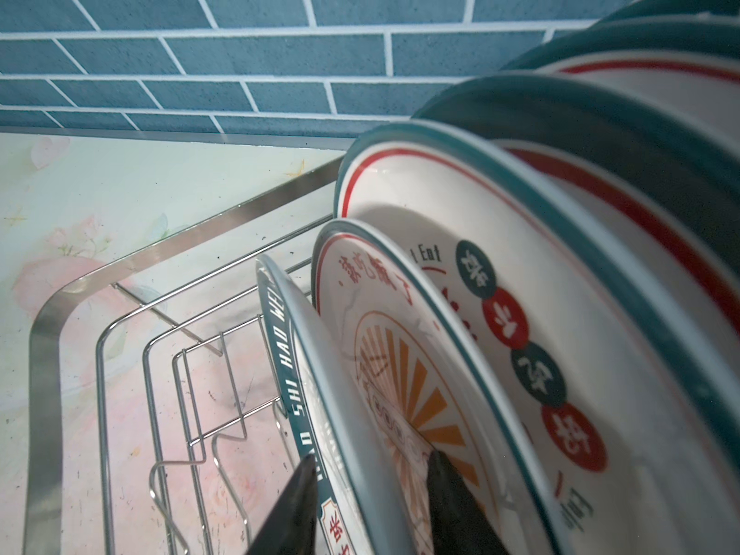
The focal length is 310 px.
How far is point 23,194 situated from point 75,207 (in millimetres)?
79

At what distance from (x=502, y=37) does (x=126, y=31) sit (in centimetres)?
34.2

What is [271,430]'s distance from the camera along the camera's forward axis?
0.234 meters

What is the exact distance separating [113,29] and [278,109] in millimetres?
158

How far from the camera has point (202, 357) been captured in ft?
0.864

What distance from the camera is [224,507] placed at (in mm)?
218

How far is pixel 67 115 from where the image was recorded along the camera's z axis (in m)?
0.418

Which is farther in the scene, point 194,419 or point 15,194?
point 15,194

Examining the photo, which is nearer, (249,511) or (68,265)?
(249,511)

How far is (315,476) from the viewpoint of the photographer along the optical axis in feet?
0.278

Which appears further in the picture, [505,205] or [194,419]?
[194,419]

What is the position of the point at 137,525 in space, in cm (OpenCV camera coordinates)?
(-17.0, 16.9, 21.9)

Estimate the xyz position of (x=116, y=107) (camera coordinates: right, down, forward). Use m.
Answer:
(-0.313, -0.195, 0.390)

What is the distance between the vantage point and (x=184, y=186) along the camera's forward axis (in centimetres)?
34.2

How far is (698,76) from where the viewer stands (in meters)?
0.073

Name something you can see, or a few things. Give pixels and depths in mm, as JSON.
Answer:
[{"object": "larger roundel plate", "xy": [517, 288], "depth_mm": 78}]

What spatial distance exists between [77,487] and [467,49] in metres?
0.452

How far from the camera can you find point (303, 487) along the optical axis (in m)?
0.077
